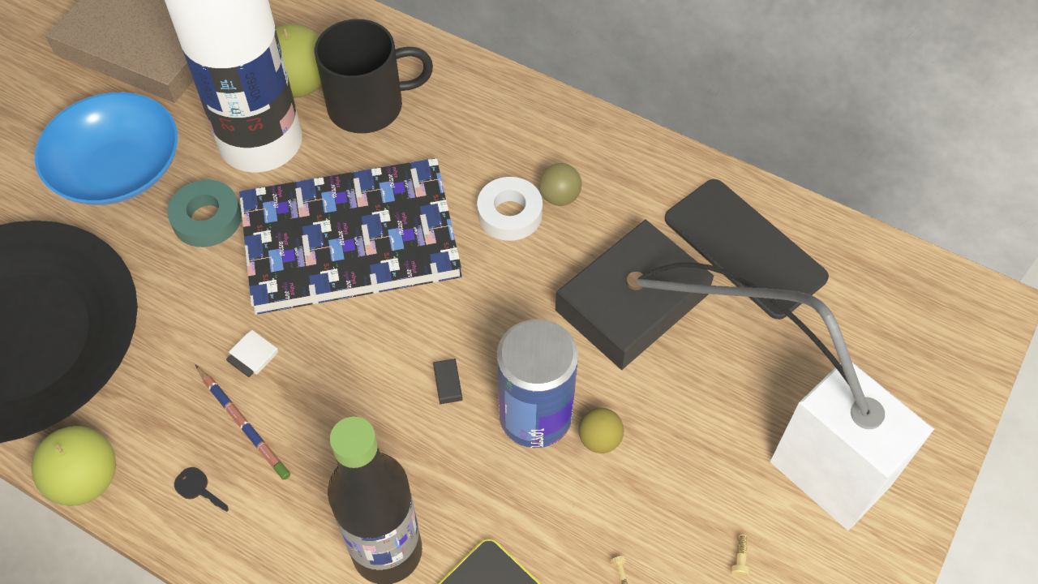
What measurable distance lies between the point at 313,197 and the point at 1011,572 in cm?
117.1

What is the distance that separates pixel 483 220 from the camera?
3.620 feet

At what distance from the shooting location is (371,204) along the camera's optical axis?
43.84 inches

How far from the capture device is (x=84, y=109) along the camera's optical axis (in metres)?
1.165

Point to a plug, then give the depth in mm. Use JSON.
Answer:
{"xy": [251, 354], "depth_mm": 1036}

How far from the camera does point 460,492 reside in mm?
974

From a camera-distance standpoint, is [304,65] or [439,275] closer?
[439,275]

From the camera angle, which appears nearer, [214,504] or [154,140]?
[214,504]

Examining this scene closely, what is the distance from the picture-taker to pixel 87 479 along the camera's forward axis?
929 millimetres

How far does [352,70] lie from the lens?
120.9 centimetres

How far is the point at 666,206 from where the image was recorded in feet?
3.719

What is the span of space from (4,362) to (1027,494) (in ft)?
4.694

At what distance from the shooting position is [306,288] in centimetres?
106.3

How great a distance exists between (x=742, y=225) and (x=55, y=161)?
27.46 inches

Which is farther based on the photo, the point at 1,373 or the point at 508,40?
the point at 508,40

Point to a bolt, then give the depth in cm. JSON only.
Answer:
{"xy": [741, 558], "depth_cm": 93.2}

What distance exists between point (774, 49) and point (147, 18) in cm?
71.9

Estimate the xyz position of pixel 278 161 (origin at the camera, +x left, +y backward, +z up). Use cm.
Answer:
(24.7, -115.2, 13.5)

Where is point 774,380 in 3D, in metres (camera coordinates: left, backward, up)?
(-0.235, -1.031, -0.082)
